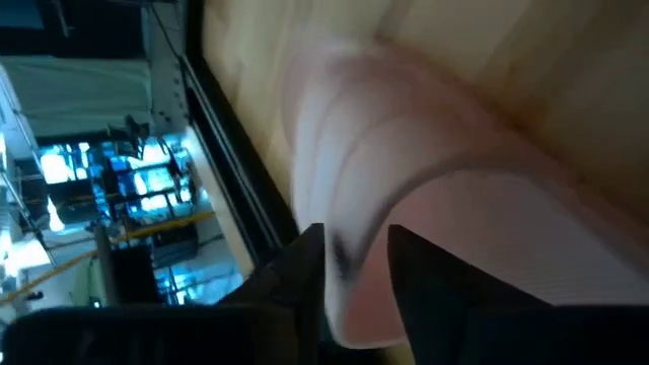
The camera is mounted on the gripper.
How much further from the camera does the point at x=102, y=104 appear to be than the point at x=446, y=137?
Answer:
432.9 cm
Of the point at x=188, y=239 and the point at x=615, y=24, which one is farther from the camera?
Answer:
the point at x=188, y=239
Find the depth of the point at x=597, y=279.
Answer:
10.5 cm
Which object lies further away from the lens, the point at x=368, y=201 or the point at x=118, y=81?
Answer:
the point at x=118, y=81
